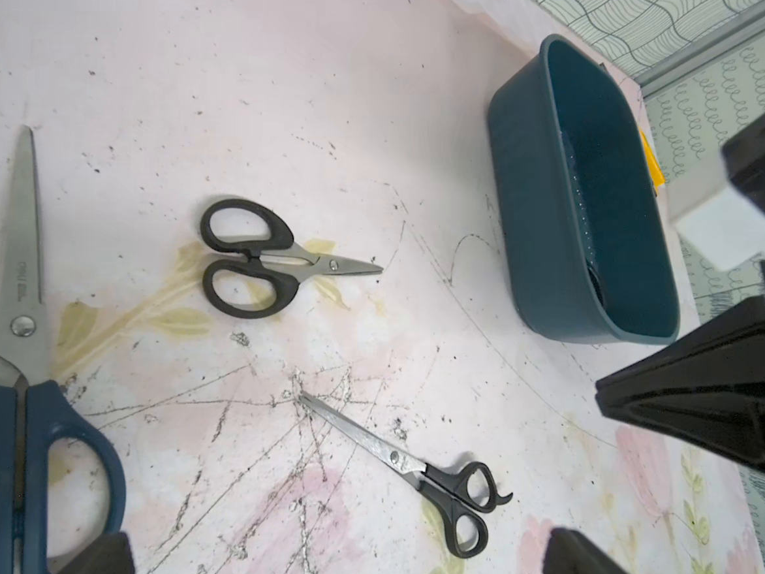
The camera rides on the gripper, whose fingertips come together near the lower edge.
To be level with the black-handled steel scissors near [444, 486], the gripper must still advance 0.129 m.
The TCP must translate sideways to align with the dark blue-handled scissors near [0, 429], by 0.116 m left.
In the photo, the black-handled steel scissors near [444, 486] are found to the right of the gripper.
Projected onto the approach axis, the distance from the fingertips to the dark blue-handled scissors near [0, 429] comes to 0.055 m.
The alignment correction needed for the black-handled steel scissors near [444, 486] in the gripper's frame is 0.064 m right and 0.121 m down.
